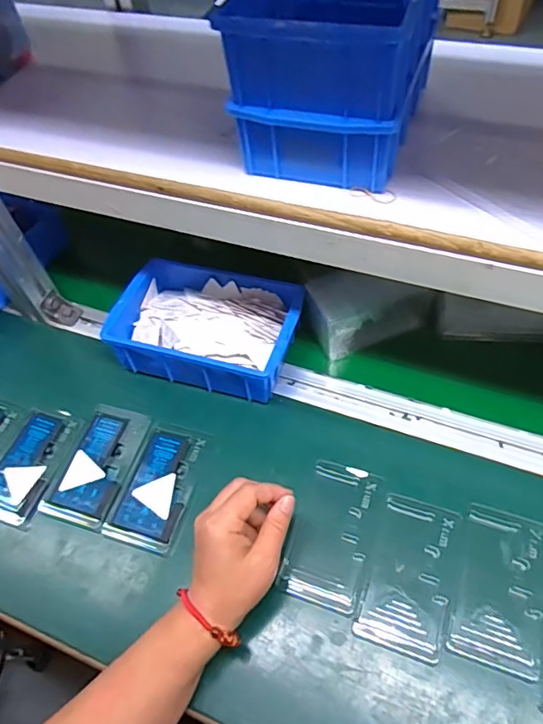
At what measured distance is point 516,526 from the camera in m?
0.466

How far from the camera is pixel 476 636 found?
0.424m

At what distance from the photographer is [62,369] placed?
662mm

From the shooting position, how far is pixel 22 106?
1.919 ft

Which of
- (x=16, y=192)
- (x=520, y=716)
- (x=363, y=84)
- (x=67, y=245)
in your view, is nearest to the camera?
(x=363, y=84)

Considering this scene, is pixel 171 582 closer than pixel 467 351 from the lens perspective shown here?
Yes

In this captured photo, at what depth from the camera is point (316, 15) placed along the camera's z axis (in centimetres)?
48.3

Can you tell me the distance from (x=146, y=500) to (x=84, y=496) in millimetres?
64

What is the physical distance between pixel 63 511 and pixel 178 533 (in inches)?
4.87

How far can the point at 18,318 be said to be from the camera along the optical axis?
2.217 ft

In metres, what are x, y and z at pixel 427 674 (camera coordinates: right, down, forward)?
(0.125, 0.249, 0.414)

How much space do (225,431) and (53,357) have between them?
268 millimetres

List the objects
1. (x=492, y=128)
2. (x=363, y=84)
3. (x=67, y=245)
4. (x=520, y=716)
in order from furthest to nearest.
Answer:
(x=67, y=245) > (x=492, y=128) > (x=520, y=716) > (x=363, y=84)

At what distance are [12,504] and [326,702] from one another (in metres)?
0.347

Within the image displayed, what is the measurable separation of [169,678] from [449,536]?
260 millimetres

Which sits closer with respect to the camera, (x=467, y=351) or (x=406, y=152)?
(x=406, y=152)

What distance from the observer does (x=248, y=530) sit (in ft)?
1.491

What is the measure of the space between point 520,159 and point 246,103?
0.225m

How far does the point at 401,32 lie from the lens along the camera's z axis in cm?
31.9

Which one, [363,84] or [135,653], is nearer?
[363,84]

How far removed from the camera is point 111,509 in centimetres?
50.9

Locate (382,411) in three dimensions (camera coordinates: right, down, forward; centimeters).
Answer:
(12.1, 5.4, 56.3)

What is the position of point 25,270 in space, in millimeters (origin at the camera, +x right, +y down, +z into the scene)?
(-288, -107, 608)
